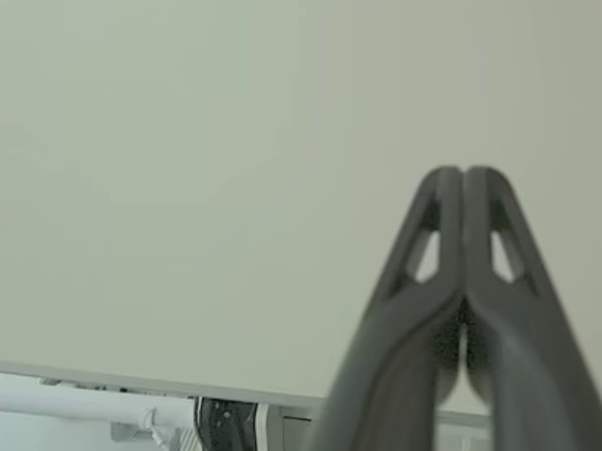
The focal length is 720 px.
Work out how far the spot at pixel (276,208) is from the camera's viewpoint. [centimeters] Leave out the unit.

86.4

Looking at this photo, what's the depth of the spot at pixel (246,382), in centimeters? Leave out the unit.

104.3

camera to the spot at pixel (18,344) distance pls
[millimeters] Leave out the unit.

1074

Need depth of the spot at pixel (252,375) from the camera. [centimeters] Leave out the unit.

103.1

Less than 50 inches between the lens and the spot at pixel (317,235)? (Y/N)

Y

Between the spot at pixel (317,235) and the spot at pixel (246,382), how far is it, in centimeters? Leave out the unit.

27.7

